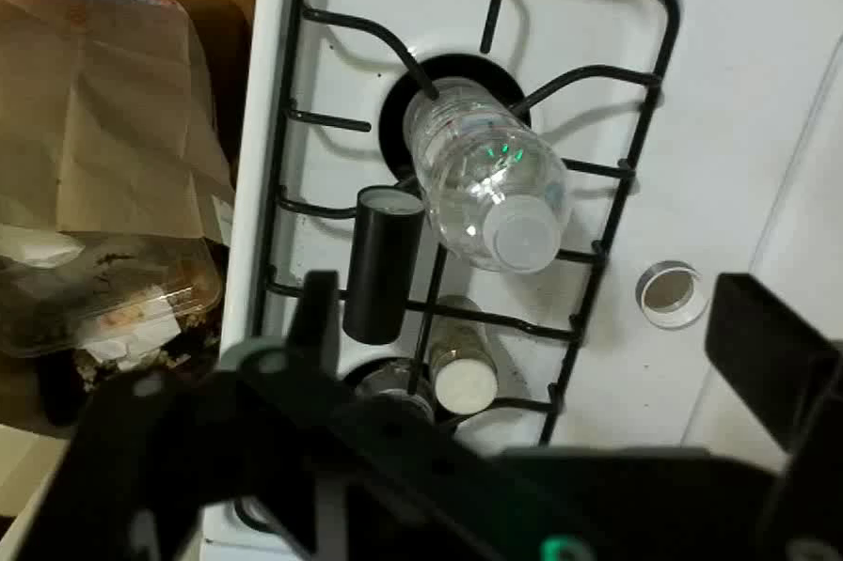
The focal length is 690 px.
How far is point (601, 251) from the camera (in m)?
0.465
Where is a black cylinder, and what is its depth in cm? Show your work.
Position in the image: (383, 264)
Edge pixels: (371, 345), (394, 187)
Apparent size = √((394 - 371)² + (345 - 187)²) = 160 px
Physical size ≈ 10.0 cm
Distance = focal length · physical size / apparent size = 690 · 10.0 / 160 = 43.1 cm
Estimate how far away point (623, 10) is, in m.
0.417
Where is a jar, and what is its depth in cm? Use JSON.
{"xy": [463, 379], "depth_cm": 42.8}
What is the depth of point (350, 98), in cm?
43.8
